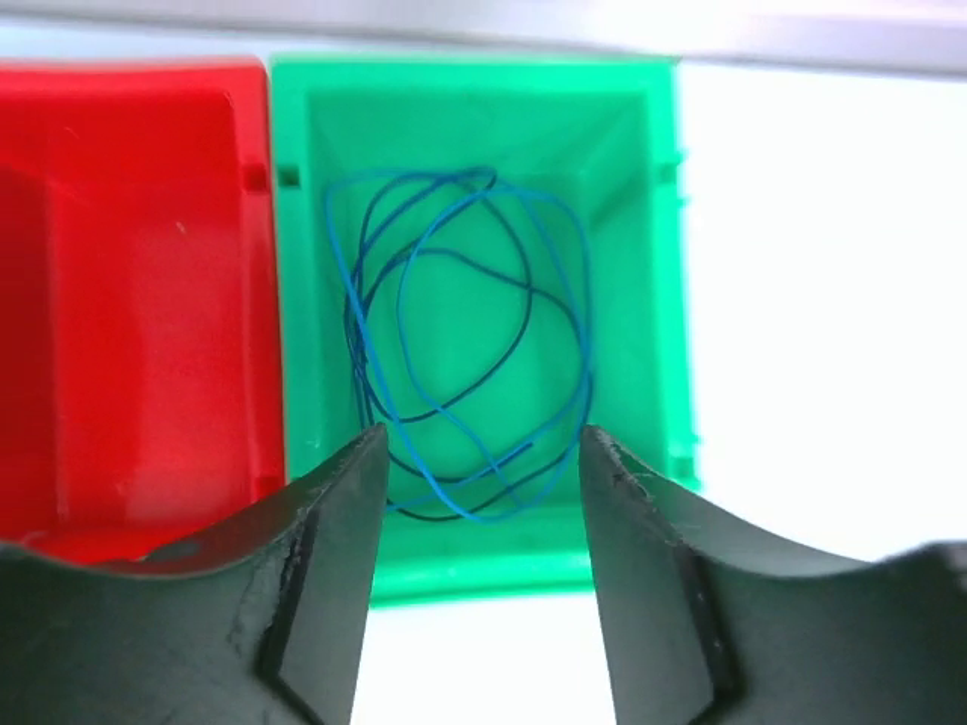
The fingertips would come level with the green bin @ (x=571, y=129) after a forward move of 10.7 cm.
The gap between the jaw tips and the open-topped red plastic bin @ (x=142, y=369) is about 16.8 cm.
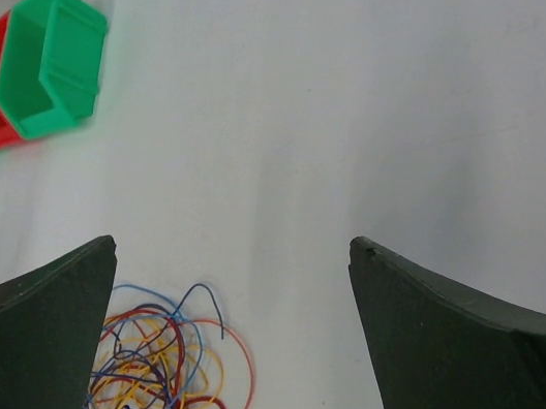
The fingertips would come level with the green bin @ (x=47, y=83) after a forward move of 31.3 cm.
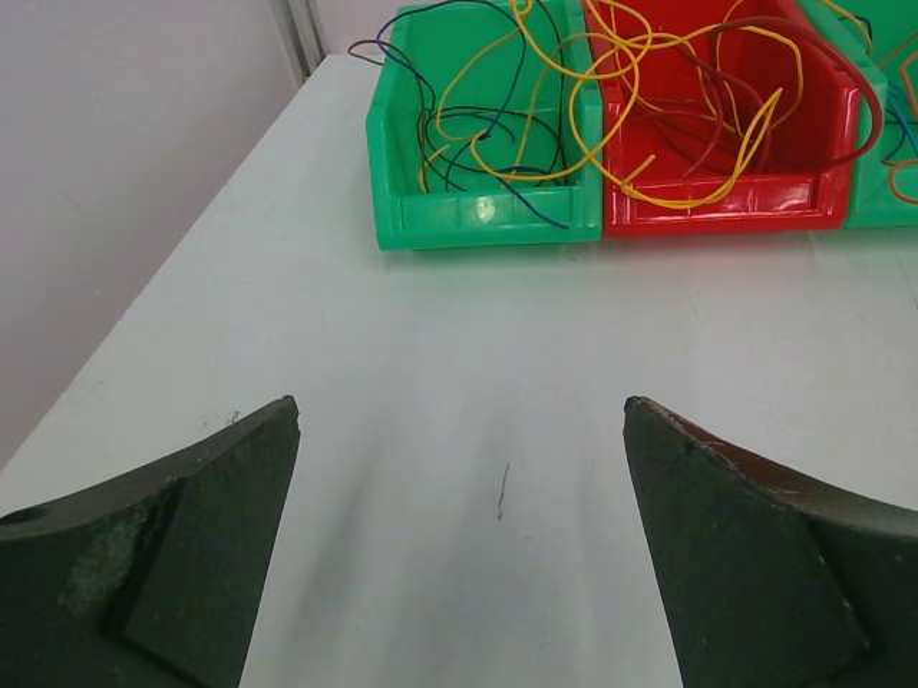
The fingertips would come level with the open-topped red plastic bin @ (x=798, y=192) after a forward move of 15.6 cm.
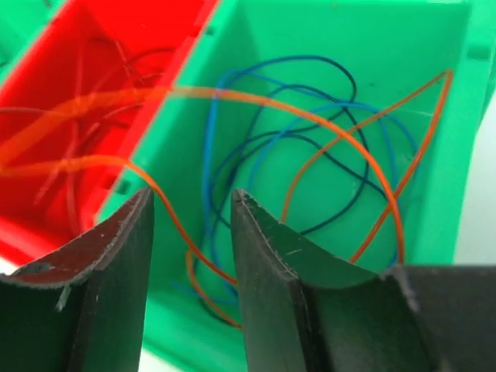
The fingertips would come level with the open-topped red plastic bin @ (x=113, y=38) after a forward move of 16.4 cm.
